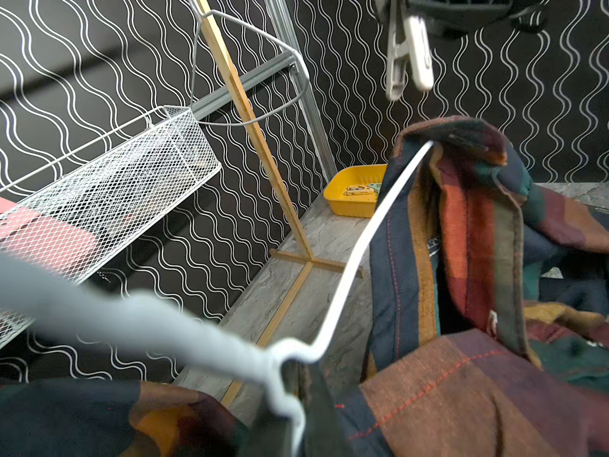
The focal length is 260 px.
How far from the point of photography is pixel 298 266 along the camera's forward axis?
2.130 ft

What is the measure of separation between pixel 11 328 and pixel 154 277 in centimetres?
23.1

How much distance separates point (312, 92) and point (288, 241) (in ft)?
1.452

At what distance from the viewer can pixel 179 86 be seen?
1.665ft

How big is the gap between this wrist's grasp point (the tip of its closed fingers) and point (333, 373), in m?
0.381

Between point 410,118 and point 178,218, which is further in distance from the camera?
point 410,118

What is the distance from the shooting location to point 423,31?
16.5 cm

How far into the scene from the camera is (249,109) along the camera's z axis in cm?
41.5

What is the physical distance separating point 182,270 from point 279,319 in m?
0.229

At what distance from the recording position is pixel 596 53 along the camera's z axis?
1.404 feet

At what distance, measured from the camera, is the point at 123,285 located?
464mm

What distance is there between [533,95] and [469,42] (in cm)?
16.2

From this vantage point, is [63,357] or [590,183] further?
[590,183]

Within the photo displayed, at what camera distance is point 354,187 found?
79.0 cm

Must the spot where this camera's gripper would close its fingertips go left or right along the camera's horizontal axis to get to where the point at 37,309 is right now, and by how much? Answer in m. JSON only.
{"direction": "left", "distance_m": 0.038}

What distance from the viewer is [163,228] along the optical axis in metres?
0.513

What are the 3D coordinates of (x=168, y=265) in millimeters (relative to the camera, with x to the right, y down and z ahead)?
(-281, 70, 523)

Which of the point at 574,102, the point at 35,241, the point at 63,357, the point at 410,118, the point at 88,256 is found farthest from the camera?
the point at 410,118

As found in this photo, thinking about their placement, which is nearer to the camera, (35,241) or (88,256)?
(35,241)

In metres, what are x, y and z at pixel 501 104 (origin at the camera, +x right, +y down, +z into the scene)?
(0.421, -0.251, 0.544)

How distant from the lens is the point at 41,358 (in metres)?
0.394

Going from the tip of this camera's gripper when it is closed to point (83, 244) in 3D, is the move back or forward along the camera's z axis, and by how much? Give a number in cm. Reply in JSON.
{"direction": "forward", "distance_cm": 21.2}

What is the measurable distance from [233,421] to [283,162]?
0.624 metres

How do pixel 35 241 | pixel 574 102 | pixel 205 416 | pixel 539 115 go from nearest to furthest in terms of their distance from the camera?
pixel 205 416, pixel 35 241, pixel 574 102, pixel 539 115

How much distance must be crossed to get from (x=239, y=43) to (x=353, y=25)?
28.3cm

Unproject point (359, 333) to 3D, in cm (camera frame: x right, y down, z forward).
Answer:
(9.7, 17.4, 46.7)

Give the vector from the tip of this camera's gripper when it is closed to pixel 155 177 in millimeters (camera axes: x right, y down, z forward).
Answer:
(-219, -117, 272)
